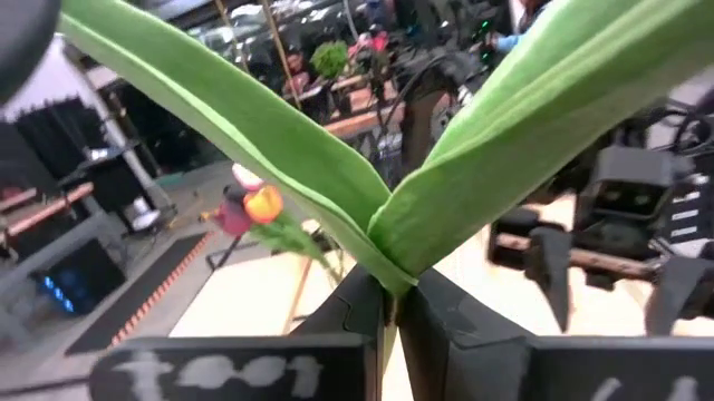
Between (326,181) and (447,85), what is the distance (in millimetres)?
472

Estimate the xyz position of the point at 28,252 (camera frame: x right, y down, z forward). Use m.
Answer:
(-2.507, 0.368, 2.707)

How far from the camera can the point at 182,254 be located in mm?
3151

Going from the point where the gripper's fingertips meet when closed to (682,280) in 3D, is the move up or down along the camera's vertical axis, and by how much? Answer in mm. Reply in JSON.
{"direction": "down", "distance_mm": 33}

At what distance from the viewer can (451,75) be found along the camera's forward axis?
50.2cm

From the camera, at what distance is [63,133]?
3508mm

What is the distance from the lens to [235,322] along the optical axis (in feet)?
1.637

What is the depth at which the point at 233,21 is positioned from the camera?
415.7 centimetres

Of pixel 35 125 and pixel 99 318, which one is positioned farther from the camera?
pixel 35 125

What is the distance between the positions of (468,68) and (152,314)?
2.639 m

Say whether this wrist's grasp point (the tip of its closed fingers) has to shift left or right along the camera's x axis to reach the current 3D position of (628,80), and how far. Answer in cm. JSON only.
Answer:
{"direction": "right", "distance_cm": 3.5}

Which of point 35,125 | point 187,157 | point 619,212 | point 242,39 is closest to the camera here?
point 619,212

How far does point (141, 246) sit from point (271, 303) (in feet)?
12.314

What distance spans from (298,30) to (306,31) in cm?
9.1

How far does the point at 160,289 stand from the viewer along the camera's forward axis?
2.705 meters

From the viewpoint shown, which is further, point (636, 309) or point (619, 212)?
point (636, 309)

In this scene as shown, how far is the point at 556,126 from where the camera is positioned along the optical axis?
66mm

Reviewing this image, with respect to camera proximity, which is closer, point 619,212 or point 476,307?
point 476,307

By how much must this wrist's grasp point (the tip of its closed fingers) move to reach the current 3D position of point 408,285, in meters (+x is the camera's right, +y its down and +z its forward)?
(0.001, 0.000, -0.026)

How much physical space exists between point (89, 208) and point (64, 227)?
29.8 cm

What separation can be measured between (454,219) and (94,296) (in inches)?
138.31

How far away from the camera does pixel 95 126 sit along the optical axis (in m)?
3.821

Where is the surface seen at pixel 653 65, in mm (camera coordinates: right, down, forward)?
(48, -23, 59)

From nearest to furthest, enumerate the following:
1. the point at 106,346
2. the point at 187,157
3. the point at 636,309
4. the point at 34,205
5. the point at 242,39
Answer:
the point at 636,309
the point at 106,346
the point at 34,205
the point at 242,39
the point at 187,157

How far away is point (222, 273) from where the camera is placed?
63.7 cm

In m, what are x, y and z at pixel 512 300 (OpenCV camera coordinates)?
(0.239, 0.151, 0.562)

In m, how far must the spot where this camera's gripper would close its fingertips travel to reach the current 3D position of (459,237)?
0.032
